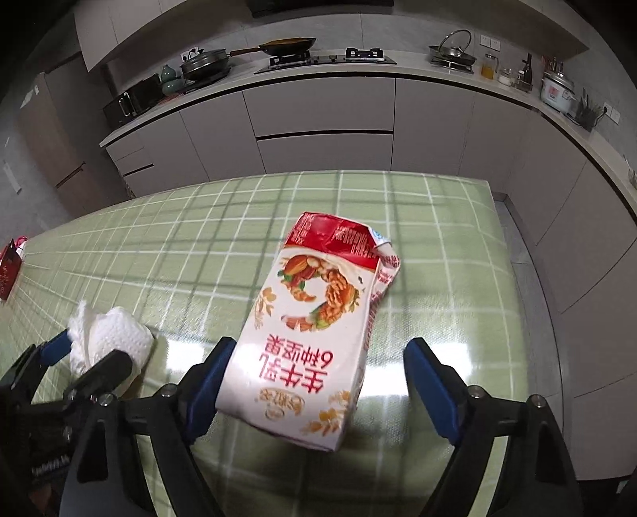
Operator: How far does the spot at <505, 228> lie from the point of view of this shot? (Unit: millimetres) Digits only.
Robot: 1215
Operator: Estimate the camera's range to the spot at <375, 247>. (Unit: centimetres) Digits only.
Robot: 12.5
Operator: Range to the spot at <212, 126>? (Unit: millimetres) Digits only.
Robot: 1126
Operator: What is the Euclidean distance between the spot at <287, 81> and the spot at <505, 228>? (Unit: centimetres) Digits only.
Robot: 152.0
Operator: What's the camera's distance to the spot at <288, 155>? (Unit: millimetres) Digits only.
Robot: 1307
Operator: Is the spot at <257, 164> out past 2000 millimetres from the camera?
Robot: no
